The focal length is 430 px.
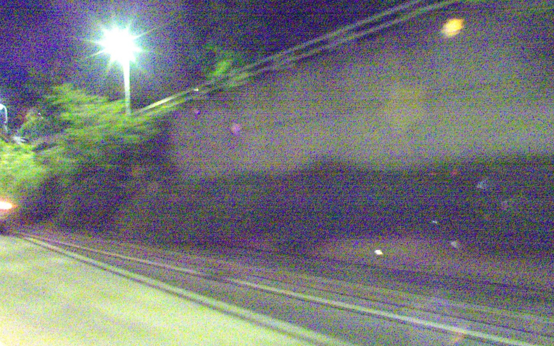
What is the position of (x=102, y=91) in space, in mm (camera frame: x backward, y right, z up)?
(-37596, -15337, 6990)

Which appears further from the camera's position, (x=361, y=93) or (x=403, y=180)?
(x=361, y=93)

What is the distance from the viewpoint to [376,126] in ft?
24.3

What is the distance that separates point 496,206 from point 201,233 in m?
5.25

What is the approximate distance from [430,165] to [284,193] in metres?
2.44

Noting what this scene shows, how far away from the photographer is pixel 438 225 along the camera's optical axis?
218 inches

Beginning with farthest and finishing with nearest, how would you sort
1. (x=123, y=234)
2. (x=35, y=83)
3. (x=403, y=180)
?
1. (x=35, y=83)
2. (x=123, y=234)
3. (x=403, y=180)

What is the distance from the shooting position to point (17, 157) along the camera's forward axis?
19.0 metres

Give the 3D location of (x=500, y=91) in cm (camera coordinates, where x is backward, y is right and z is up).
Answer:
(-606, 314, 112)

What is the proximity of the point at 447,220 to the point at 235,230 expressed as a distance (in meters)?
3.63

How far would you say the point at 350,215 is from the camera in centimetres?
628

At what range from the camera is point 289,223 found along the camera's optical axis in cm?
713

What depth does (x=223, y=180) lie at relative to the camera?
9.14 metres

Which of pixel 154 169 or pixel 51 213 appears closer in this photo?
pixel 154 169

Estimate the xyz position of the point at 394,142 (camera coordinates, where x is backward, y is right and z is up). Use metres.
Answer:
(-7.21, 1.98, 0.49)

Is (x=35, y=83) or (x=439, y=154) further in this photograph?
(x=35, y=83)

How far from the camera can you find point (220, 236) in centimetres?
810

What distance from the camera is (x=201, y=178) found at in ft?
35.5

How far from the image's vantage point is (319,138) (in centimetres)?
824

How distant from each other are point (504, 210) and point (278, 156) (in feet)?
15.9

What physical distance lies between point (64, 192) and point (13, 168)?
6.00 m

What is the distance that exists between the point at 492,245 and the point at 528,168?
0.97 meters

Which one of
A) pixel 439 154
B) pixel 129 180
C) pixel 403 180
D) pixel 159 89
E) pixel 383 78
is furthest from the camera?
pixel 159 89
